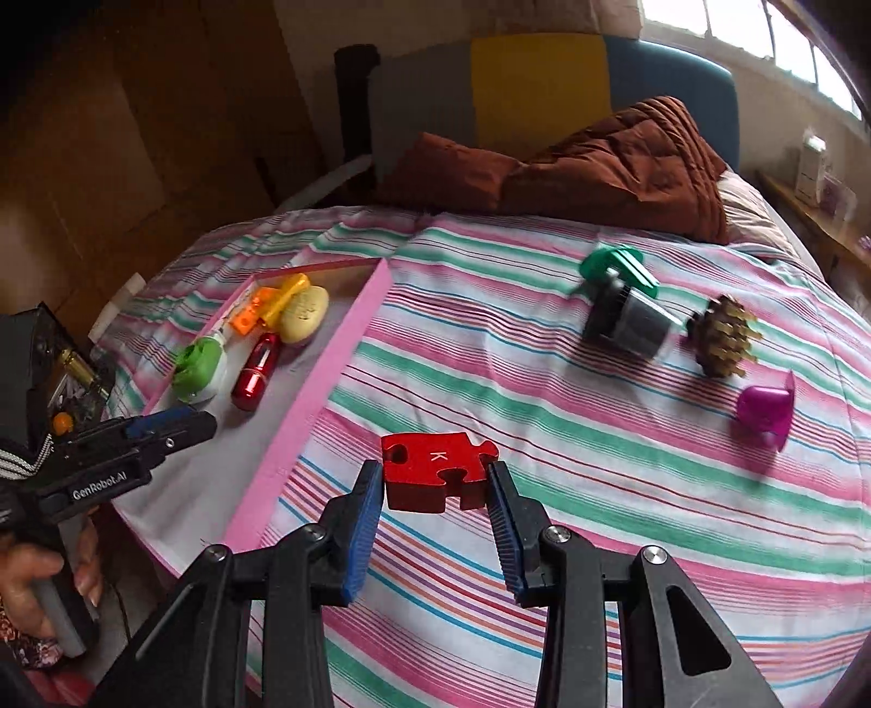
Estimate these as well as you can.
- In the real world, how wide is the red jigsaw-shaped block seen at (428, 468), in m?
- The breadth of the red jigsaw-shaped block seen at (428, 468) is about 0.036 metres.
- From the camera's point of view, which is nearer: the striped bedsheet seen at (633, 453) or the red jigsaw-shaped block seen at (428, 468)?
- Checking the striped bedsheet seen at (633, 453) against the red jigsaw-shaped block seen at (428, 468), the one with less depth is the red jigsaw-shaped block.
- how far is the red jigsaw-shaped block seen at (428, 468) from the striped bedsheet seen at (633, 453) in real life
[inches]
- The direct distance between the striped bedsheet seen at (633, 453) and the red jigsaw-shaped block seen at (428, 468) works out to 5.3 inches.
